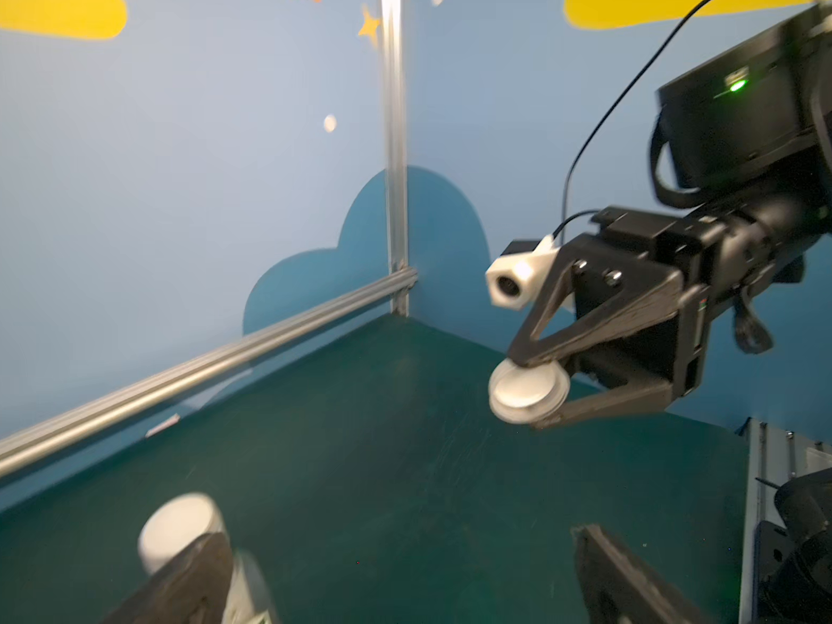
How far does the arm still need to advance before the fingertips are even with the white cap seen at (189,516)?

Approx. 7.8 centimetres

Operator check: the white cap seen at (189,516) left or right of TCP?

Left

